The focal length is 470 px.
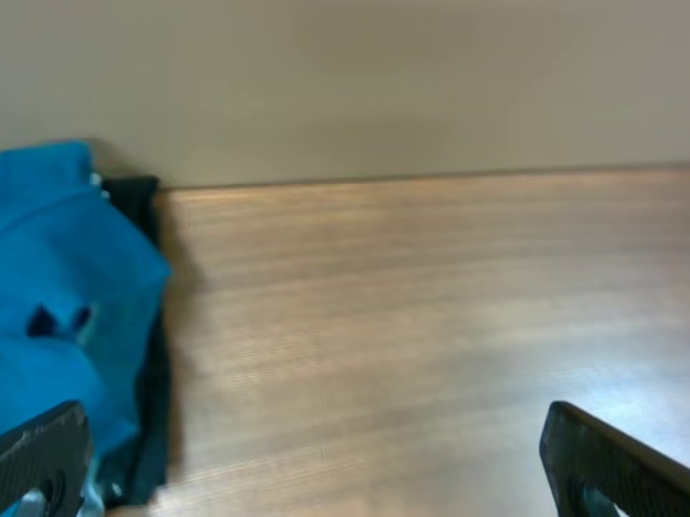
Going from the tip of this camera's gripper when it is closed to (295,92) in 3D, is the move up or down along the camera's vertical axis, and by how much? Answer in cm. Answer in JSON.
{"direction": "up", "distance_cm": 14.9}

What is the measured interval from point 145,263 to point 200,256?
0.084m

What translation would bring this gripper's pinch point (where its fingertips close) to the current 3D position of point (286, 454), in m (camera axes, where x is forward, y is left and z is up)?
(0.272, 0.040, -0.122)

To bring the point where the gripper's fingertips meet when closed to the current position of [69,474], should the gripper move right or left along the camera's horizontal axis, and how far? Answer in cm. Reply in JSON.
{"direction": "left", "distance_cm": 4.6}

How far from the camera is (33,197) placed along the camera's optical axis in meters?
0.282

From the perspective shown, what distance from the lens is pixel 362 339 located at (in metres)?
0.412

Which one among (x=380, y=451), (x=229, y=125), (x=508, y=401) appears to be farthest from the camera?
(x=508, y=401)

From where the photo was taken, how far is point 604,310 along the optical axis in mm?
465

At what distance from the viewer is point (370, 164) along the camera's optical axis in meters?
0.443

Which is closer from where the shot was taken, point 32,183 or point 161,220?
point 32,183

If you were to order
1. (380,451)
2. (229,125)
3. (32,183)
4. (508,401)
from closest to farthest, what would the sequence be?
(32,183) → (229,125) → (380,451) → (508,401)

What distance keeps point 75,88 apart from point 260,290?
0.210m

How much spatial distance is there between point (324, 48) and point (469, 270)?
258 mm

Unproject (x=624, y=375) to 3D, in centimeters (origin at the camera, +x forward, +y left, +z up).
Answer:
(44.4, -25.9, -10.9)

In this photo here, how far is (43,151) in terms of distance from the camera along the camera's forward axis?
0.301 m

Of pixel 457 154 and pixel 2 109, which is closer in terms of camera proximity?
pixel 2 109

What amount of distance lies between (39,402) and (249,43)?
23.7 centimetres

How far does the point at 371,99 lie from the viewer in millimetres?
344

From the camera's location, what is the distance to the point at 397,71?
0.316 m

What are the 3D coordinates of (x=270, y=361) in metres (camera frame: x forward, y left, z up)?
(0.391, 0.063, -0.087)

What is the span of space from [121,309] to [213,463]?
142mm

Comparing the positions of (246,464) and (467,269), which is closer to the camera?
(246,464)

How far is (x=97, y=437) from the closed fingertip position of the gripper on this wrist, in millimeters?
235

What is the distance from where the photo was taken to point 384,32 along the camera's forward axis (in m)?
0.278

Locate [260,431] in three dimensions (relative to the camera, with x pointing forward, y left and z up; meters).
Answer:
(0.370, 0.068, -0.139)

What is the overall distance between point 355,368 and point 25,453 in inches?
13.45

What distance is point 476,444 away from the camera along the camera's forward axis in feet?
1.301
